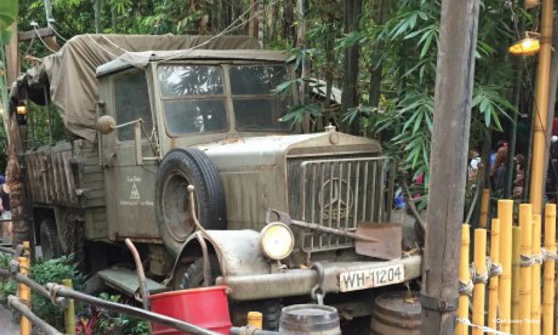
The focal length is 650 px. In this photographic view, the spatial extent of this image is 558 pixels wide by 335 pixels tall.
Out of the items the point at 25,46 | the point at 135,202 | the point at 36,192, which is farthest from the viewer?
the point at 25,46

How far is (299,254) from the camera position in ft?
15.3

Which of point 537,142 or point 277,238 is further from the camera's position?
point 537,142

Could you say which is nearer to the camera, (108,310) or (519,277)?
(108,310)

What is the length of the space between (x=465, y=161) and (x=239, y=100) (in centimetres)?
323

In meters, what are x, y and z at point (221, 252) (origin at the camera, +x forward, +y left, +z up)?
(4.13, 0.37, -0.54)

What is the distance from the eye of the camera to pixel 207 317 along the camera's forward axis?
11.8 feet

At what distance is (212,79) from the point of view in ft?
19.1

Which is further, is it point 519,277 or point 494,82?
point 494,82

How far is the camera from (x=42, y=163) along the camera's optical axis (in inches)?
318

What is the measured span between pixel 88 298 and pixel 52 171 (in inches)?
186

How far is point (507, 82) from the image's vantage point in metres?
5.23

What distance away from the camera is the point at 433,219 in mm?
2992

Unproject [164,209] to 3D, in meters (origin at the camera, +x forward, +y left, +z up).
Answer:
(5.41, 0.96, -0.35)

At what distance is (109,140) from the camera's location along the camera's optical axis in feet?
21.7

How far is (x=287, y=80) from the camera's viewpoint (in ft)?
20.6

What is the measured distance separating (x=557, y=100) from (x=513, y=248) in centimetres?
346

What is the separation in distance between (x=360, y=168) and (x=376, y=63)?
1154 mm

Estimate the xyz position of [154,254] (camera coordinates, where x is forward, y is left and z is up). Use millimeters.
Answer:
(6230, 1203, -837)

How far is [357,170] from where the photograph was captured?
482 centimetres

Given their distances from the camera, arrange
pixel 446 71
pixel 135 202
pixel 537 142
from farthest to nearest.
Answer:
pixel 135 202 > pixel 537 142 > pixel 446 71

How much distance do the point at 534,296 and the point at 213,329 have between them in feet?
6.62

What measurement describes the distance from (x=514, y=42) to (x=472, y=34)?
2.71 metres
